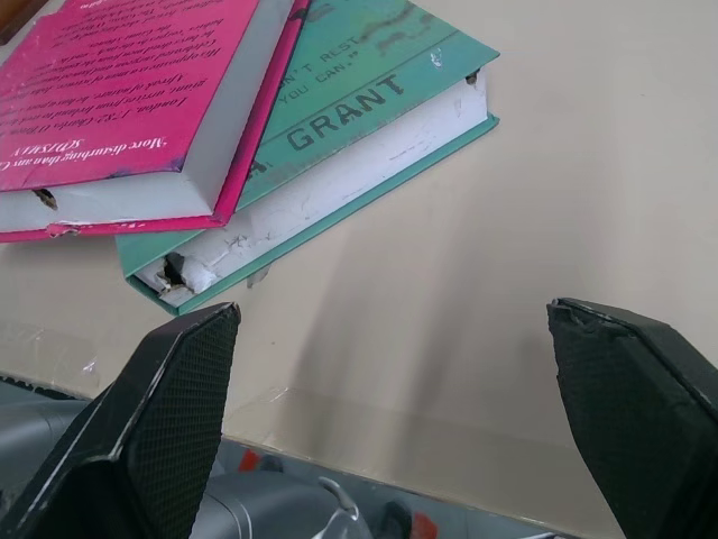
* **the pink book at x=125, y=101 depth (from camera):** 17 centimetres.
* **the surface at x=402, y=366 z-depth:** 14 centimetres.
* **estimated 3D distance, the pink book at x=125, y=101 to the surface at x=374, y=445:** 16 centimetres.
